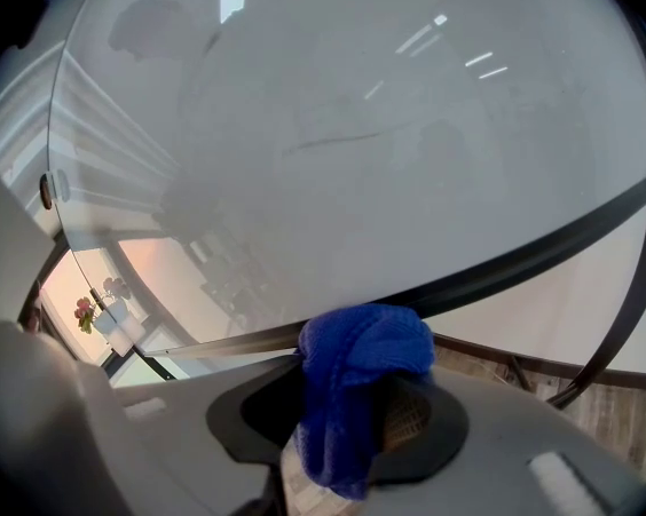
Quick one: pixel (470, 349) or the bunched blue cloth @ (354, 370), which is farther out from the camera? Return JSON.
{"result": "pixel (470, 349)"}
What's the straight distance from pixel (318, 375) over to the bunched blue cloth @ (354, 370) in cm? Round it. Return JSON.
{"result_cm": 2}
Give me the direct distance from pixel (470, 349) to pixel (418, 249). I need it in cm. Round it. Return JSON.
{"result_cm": 94}
